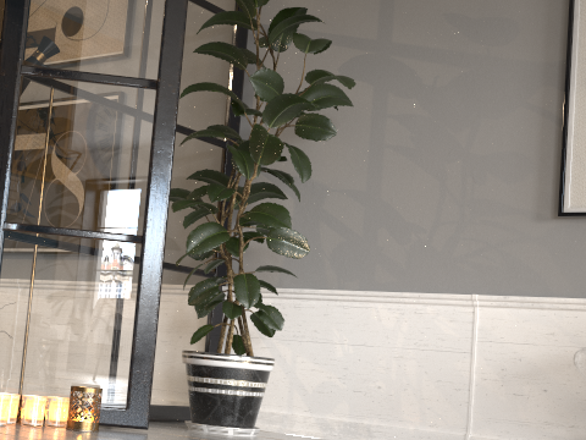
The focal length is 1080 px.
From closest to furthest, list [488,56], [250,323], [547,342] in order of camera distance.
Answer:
[547,342] → [488,56] → [250,323]

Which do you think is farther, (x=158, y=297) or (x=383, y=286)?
(x=383, y=286)

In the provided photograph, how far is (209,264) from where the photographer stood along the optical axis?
4268 millimetres

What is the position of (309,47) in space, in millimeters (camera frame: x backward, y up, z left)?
(-4043, 640, -58)

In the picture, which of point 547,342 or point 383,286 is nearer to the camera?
point 547,342

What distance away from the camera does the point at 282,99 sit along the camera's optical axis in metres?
3.79

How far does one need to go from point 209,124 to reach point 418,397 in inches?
57.8

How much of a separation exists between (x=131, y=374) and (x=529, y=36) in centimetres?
195

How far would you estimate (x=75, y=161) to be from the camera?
3.72 metres

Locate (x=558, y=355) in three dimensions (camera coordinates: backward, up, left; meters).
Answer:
(-3.91, -0.48, -0.93)

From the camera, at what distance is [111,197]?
373cm

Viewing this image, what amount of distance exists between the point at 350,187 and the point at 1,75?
5.01ft

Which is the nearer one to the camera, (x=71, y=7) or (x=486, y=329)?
(x=71, y=7)

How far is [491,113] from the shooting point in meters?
4.20

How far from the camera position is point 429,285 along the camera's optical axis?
4.23m

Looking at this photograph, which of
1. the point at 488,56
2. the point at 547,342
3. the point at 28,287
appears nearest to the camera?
the point at 28,287

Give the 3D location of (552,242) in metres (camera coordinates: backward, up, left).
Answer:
(-4.00, -0.08, -0.92)

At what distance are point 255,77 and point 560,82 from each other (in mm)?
1137

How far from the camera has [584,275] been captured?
12.8 ft

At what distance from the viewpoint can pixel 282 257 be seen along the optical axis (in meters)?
4.61

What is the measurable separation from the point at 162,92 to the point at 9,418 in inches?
49.2

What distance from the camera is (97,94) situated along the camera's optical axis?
3.76 metres

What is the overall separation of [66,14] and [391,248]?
1560 mm
